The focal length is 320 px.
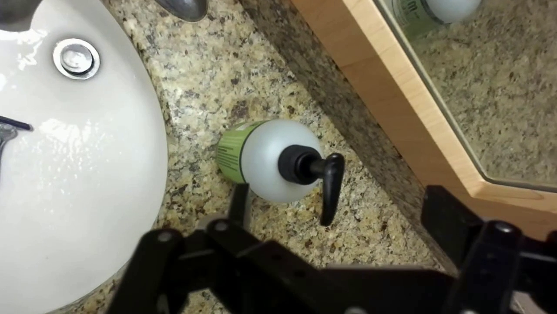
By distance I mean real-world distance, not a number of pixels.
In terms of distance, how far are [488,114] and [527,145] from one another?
11.8 cm

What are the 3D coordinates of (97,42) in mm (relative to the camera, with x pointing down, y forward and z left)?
(-151, 417, 236)

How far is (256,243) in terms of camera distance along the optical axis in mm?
104

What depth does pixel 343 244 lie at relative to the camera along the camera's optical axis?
0.415 m

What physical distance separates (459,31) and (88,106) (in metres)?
0.530

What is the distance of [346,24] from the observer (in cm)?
24.3

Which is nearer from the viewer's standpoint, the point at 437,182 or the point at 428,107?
the point at 428,107

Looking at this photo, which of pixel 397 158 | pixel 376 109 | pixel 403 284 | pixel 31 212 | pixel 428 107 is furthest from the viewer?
pixel 31 212

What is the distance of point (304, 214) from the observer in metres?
0.388

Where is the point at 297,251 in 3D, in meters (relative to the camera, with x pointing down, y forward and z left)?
(0.113, 0.389, -0.023)

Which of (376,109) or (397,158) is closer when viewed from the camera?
(376,109)

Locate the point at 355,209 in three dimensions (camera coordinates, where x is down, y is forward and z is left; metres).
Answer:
(0.066, 0.418, -0.101)

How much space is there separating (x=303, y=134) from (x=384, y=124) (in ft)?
0.384

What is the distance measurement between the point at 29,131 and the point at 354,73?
38.7 cm

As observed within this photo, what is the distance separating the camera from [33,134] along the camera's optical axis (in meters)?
0.390

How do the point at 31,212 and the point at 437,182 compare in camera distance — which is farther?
the point at 31,212

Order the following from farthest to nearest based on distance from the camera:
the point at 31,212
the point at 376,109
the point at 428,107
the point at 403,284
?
the point at 31,212
the point at 376,109
the point at 428,107
the point at 403,284

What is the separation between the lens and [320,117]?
0.384 meters

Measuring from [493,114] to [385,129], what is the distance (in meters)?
0.307

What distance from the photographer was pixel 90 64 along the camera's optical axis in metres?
0.415

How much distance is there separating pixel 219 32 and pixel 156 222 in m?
0.204

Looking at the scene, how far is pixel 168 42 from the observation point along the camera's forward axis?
309 mm

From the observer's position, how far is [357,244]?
1.391ft
